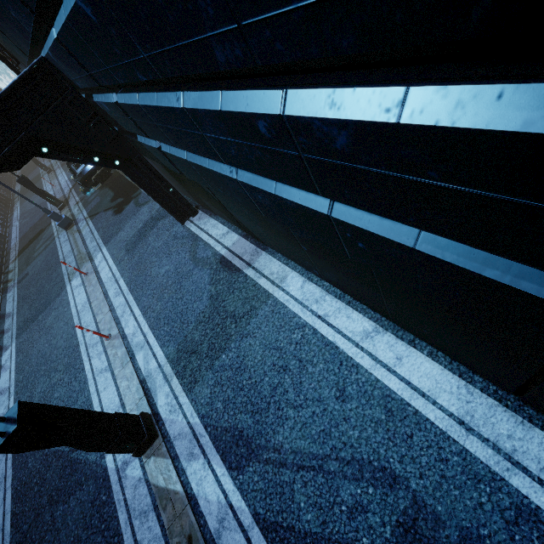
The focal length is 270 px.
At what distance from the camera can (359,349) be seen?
15.0 ft

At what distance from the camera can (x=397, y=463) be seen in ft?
11.9

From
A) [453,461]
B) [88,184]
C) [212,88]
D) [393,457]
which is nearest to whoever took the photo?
[212,88]

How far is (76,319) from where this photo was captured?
9484 millimetres

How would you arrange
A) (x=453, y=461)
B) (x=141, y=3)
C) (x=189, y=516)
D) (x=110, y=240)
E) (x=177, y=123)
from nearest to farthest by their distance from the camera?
(x=141, y=3) < (x=177, y=123) < (x=453, y=461) < (x=189, y=516) < (x=110, y=240)

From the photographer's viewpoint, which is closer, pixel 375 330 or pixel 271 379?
pixel 375 330

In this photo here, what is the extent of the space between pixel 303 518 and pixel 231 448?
60.4 inches

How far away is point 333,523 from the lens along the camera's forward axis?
3.62 meters

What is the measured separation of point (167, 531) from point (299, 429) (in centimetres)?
283

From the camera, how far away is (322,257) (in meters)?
4.24

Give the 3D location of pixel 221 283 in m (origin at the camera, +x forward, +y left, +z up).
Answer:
(6.97, 1.30, -0.29)

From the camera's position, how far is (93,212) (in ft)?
46.7

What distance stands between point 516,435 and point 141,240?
1092 centimetres

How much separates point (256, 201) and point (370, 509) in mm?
4243

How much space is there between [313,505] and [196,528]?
2.03m

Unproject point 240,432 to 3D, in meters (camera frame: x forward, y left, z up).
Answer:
(4.81, 0.55, -2.83)

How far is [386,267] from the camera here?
2342 millimetres

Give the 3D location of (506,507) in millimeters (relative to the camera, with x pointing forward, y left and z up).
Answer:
(3014, -2595, -2613)

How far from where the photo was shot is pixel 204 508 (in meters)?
4.49

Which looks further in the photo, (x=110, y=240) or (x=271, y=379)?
(x=110, y=240)

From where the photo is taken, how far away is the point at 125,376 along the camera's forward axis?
6.87 metres

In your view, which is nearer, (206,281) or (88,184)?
(206,281)

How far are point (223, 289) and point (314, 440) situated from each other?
153 inches
